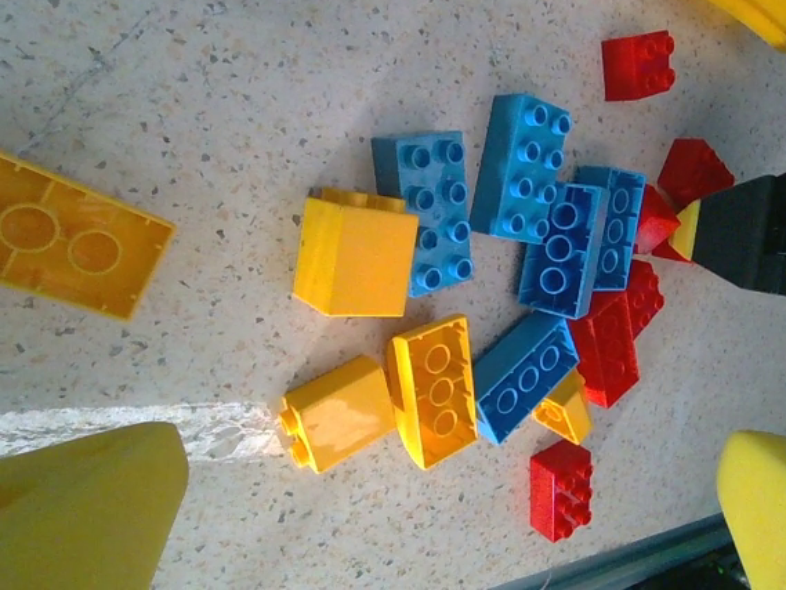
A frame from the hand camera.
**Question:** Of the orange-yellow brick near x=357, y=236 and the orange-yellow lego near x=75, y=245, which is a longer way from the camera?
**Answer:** The orange-yellow brick

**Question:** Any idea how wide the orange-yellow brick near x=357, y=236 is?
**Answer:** 4 centimeters

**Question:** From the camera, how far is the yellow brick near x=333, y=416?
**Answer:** 21 centimeters

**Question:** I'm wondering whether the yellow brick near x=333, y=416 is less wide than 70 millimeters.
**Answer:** Yes

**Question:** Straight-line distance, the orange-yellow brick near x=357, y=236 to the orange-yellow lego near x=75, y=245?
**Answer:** 8 centimeters

